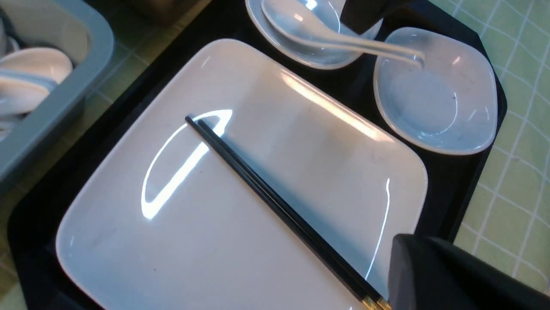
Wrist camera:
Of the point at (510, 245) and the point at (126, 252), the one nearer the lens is the point at (126, 252).
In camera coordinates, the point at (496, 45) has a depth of 44.1 cm.
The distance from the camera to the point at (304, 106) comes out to 36.0 cm.
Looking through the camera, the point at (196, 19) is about 36.8 cm away.
